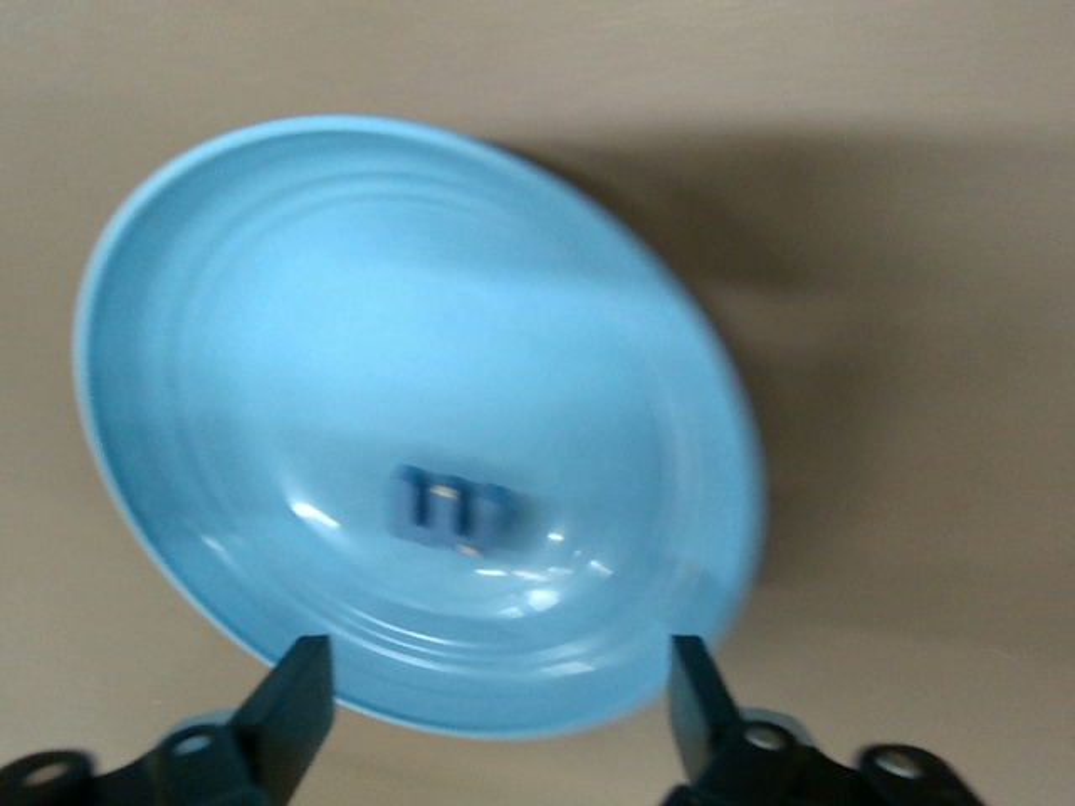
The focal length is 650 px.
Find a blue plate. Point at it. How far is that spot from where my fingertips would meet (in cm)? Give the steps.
Where the fingertips would meet: pixel (501, 656), depth ≈ 16.4 cm
Blue plate: pixel (409, 412), depth ≈ 19.5 cm
Forward = object depth − fingertip depth = 19.5 − 16.4 = 3.1 cm
Right of the fingertips ≈ -3.0 cm
Down from the fingertips ≈ -6.2 cm
Distance = √(forward² + right² + down²) = √(3.1² + (-3.0)² + (-6.2)²) = 7.6 cm
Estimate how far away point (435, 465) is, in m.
0.201
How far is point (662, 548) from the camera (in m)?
0.189
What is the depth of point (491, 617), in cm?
22.1
